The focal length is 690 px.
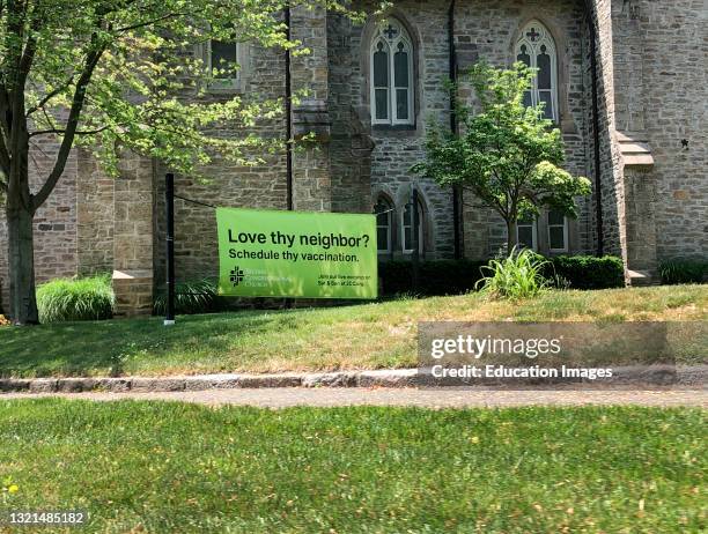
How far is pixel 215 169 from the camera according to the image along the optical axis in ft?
55.4

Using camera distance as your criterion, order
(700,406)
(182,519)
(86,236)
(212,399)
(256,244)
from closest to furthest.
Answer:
1. (182,519)
2. (700,406)
3. (212,399)
4. (256,244)
5. (86,236)

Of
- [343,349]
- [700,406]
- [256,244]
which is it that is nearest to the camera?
[700,406]

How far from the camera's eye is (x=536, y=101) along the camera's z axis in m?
19.9

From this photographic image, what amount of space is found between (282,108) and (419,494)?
568 inches

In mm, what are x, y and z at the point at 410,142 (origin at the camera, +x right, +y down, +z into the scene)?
(1555, -3447, 19000)

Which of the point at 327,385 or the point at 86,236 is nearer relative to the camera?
the point at 327,385

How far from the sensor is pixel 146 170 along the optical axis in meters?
15.1

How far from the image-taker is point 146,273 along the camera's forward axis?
48.5 ft

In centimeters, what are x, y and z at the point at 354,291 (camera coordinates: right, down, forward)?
(1, 51, 1402)

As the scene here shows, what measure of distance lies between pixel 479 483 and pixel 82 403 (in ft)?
14.0

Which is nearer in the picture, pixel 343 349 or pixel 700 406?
pixel 700 406

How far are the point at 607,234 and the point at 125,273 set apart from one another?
12.4 m

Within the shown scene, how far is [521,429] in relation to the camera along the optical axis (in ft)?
15.6

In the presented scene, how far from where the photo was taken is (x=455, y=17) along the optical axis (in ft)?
62.8

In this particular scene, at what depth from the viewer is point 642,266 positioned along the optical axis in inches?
684

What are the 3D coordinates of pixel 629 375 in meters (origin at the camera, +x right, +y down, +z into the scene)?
(2.90, 1.14, 7.20)

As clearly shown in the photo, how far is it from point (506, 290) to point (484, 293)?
45 cm

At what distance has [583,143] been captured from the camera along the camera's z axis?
19.6m

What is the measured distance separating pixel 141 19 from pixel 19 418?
876cm

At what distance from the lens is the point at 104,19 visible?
1234cm

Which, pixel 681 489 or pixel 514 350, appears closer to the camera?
pixel 681 489

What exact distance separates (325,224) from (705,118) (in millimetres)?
12181
